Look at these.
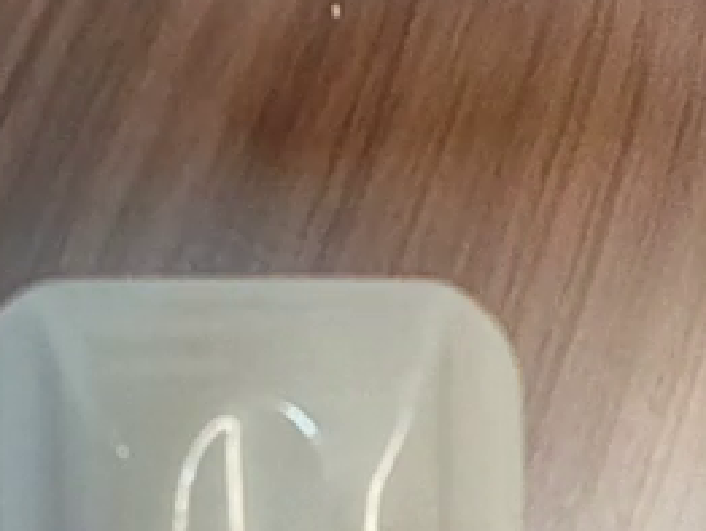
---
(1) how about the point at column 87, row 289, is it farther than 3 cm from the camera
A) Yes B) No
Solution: A
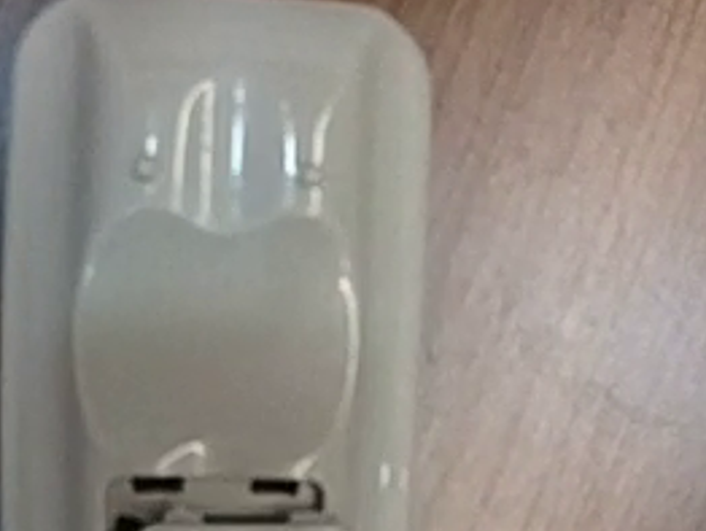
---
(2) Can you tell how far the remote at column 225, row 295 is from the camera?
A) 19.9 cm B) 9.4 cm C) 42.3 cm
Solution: B
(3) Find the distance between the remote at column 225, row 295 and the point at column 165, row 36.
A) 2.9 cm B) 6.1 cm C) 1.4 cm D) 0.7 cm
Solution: A
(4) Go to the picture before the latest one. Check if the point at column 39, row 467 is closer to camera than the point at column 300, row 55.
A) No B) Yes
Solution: B
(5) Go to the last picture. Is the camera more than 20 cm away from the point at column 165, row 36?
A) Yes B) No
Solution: B
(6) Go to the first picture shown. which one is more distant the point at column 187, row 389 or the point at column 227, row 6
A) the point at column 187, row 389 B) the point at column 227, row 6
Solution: B
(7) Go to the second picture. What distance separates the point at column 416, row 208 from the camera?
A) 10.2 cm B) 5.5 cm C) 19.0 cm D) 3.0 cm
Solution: A
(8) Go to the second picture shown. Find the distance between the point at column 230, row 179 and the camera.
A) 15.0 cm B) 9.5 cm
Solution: B
